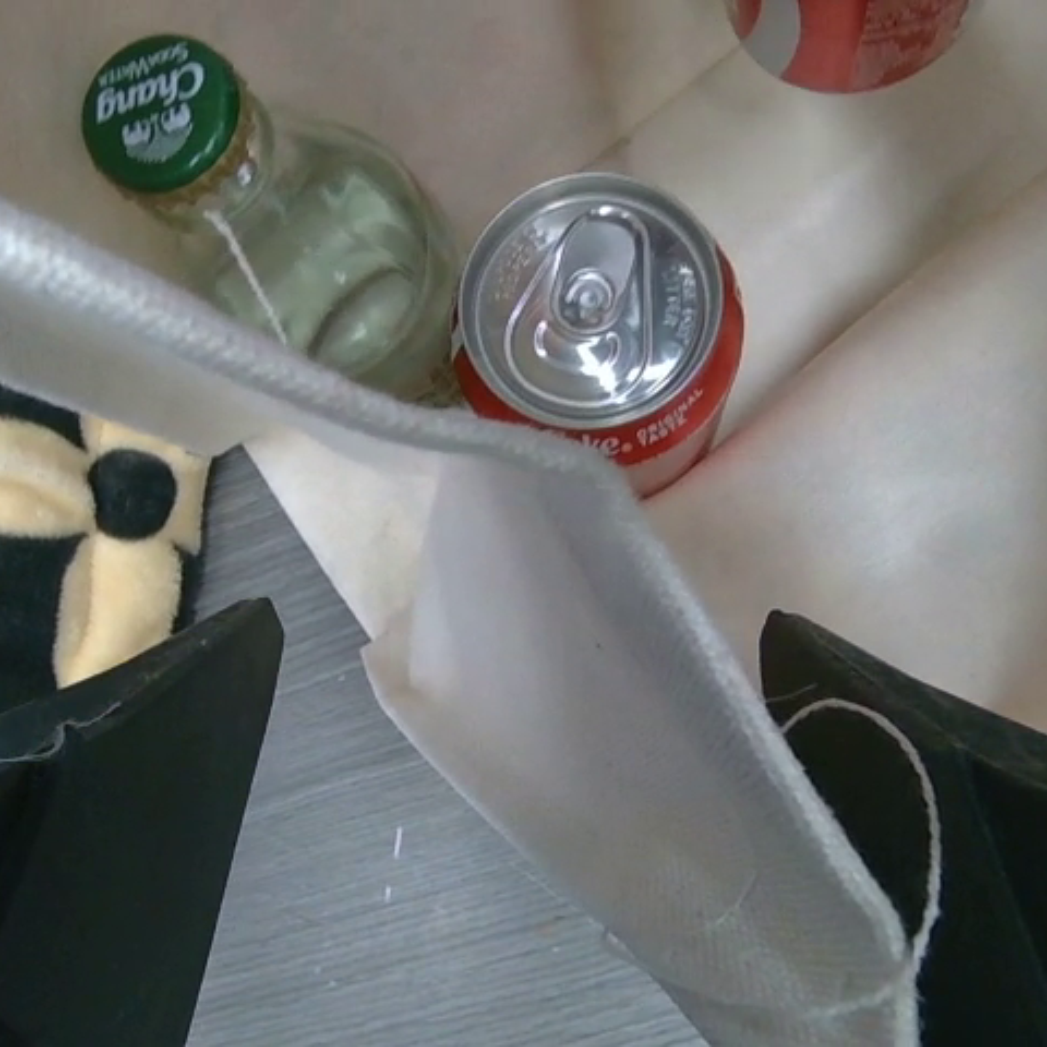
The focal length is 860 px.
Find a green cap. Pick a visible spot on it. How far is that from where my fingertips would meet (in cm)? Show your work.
Where the fingertips would meet: pixel (517, 624), depth ≈ 14.9 cm
Green cap: pixel (164, 103), depth ≈ 13.2 cm
Ahead = object depth − fingertip depth = 13.2 − 14.9 = -1.7 cm
Right of the fingertips ≈ -5.5 cm
Down from the fingertips ≈ -8.3 cm
Straight-line distance = √(ahead² + right² + down²) = √((-1.7)² + (-5.5)² + (-8.3)²) = 10.1 cm
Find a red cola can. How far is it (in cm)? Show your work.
Position in the image: (600, 310)
Edges: (471, 253), (731, 382)
Span in pixels = √((731 − 471)² + (382 − 253)²) = 290 px
Real span ≈ 6.0 cm
Distance from the camera = focal length × real span ÷ span in pixels = 860 × 6.0 ÷ 290 = 17.8 cm
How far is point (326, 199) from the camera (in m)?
0.174
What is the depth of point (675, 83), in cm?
28.8
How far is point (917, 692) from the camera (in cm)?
10.4
